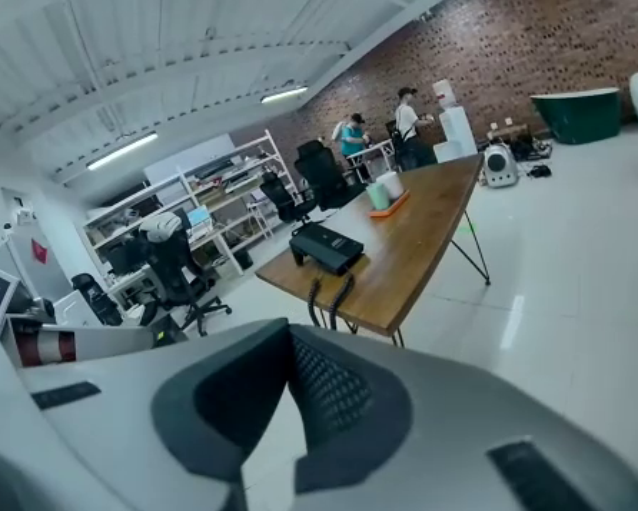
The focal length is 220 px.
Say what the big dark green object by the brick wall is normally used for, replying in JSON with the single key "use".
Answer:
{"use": "bathing"}
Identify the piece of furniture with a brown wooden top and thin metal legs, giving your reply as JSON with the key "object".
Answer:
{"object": "table"}
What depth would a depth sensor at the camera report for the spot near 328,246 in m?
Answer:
~0.6 metres
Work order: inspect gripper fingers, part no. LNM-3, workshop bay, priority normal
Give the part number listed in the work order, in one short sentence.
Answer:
The part number is LNM-3.
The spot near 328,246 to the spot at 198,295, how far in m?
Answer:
~1.7 metres
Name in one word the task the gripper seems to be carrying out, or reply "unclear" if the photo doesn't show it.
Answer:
Unclear
